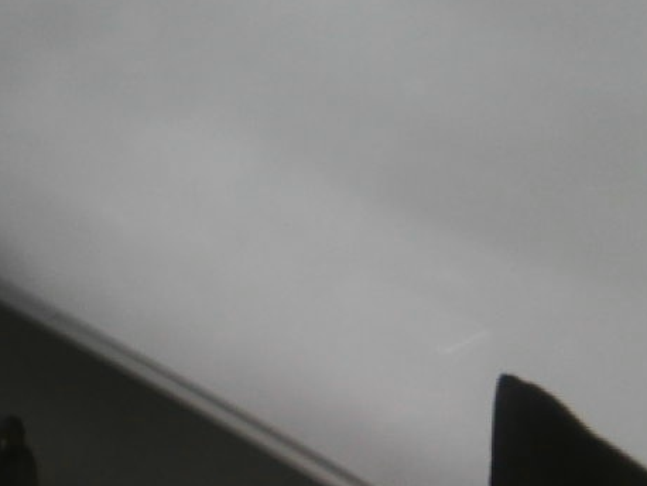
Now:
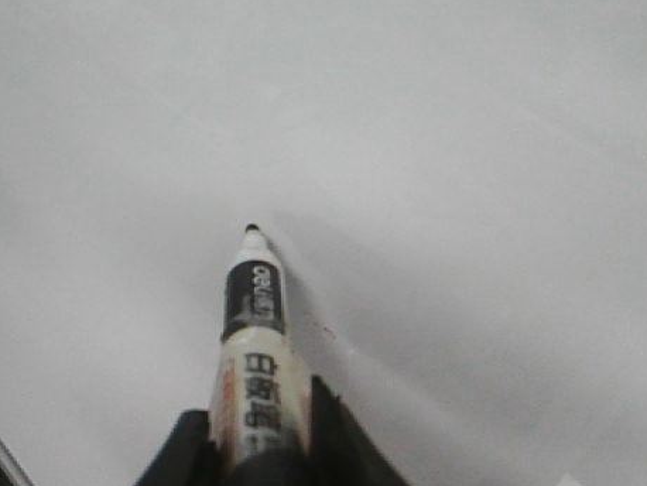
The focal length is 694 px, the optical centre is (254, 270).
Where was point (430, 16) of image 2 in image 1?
out of view
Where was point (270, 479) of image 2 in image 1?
on the gripper
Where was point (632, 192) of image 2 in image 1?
out of view
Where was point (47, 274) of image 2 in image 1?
out of view
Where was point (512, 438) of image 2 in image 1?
out of view
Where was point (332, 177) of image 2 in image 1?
out of view
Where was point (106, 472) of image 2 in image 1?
[5, 185]
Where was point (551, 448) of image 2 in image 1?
out of view
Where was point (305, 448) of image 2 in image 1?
on the gripper
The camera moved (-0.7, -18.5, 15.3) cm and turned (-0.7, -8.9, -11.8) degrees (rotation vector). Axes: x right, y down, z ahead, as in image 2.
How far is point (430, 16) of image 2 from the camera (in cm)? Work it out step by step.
Same point in image 1: out of view, so can't triangulate
Depth ≈ 16.5 cm
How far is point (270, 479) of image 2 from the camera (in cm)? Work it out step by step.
Same point in image 1: it moves with the camera, so can't triangulate
Depth ≈ 9.2 cm
